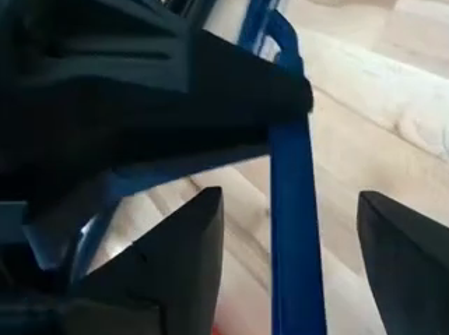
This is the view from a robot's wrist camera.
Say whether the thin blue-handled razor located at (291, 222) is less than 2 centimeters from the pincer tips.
Yep.
